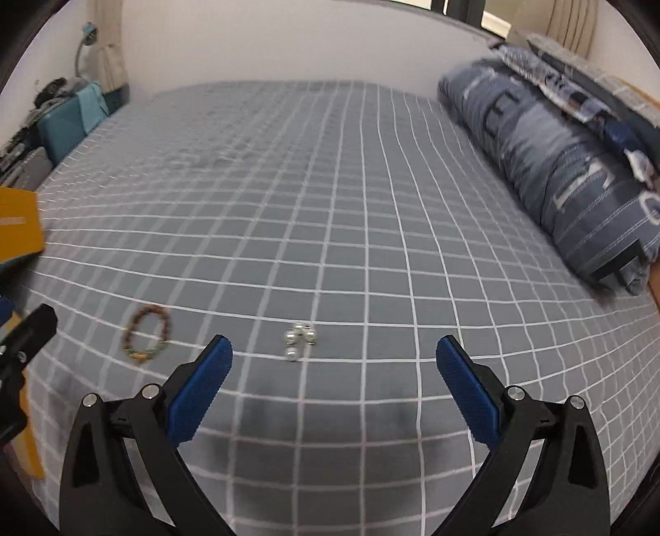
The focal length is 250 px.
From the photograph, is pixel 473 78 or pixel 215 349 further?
pixel 473 78

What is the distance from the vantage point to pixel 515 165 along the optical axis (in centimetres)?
44.5

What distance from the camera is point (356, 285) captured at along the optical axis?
265 millimetres

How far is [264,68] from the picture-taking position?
727mm

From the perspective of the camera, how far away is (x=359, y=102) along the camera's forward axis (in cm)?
67.8

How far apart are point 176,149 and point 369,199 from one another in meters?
0.472

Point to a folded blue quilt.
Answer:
[557, 165]

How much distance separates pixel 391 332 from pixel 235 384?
147 millimetres

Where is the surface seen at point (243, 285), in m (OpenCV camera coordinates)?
(-0.096, 0.017, 0.248)

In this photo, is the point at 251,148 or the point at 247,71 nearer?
the point at 251,148

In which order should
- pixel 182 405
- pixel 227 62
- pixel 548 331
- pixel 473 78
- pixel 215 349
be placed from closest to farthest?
pixel 182 405 < pixel 215 349 < pixel 548 331 < pixel 473 78 < pixel 227 62

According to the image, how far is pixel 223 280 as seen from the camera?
9.82 inches

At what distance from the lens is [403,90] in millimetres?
790

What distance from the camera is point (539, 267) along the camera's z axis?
0.325 metres

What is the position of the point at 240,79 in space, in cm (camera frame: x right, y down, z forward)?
(-38.7, -75.3, 75.2)

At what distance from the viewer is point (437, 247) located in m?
0.324

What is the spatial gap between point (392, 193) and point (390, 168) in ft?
0.310

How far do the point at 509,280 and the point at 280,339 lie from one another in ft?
0.985
